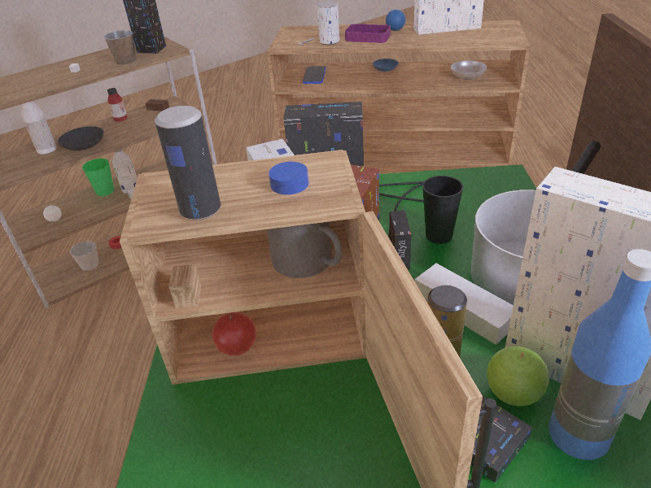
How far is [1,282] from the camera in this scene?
2062 mm

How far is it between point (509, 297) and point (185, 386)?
1.738 feet

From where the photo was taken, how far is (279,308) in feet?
3.124

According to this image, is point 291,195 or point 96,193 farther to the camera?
point 96,193

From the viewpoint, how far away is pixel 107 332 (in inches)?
71.85

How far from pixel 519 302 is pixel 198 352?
0.491 meters

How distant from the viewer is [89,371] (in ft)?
5.575

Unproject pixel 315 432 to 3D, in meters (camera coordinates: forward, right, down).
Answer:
(0.769, -0.014, 0.259)

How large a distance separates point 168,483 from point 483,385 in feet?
1.488

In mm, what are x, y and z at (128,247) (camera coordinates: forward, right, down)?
(688, -241, 4)

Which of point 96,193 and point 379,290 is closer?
point 379,290

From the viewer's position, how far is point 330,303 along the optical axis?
95.3 centimetres

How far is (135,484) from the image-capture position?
2.381 ft

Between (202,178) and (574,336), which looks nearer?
(202,178)

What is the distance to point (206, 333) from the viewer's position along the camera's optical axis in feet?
3.013

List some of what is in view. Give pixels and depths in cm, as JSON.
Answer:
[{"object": "can", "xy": [189, 161], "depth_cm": 65.1}, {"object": "bottle", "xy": [605, 365], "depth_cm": 60.9}, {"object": "cup", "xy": [441, 206], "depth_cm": 101.3}, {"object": "block", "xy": [185, 285], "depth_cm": 75.3}]

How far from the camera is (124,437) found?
4.951ft

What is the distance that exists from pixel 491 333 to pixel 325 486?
345 millimetres
